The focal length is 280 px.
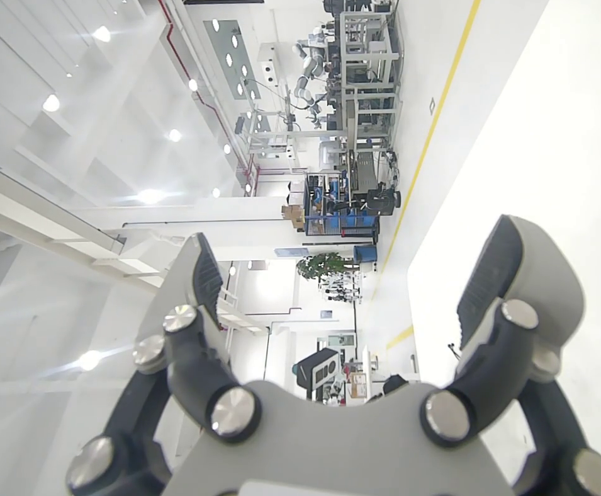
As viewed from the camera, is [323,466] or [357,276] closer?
[323,466]

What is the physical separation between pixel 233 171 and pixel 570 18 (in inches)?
295.24

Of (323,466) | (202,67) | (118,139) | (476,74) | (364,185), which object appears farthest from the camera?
(202,67)

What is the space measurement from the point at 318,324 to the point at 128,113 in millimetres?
6074

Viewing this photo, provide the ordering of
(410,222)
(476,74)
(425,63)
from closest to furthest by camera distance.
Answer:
(476,74), (425,63), (410,222)

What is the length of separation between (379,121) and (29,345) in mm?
5879

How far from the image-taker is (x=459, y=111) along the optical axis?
5.793 feet

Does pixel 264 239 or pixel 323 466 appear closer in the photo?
pixel 323 466

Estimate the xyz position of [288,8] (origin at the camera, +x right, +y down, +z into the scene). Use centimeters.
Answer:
(-24.6, -517.1, 555.1)

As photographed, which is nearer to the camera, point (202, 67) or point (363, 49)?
point (363, 49)

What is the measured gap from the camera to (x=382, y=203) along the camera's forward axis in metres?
4.09

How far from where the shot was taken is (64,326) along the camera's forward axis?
16.556 feet

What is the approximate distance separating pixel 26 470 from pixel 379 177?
20.130 feet

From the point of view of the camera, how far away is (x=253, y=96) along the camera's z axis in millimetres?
6630

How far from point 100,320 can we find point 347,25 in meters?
6.19

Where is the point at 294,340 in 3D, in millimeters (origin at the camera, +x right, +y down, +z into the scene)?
(-65, 2257, 7508)

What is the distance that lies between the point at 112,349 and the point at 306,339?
3.87 metres

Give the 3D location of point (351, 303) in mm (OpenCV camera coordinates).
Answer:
(1346, 1337, 7119)

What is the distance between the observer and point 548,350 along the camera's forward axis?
0.07 m

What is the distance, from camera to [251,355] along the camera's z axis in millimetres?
7864

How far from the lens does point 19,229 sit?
473.7cm

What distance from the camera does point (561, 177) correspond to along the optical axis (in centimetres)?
22.8

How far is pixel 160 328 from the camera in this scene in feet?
0.31
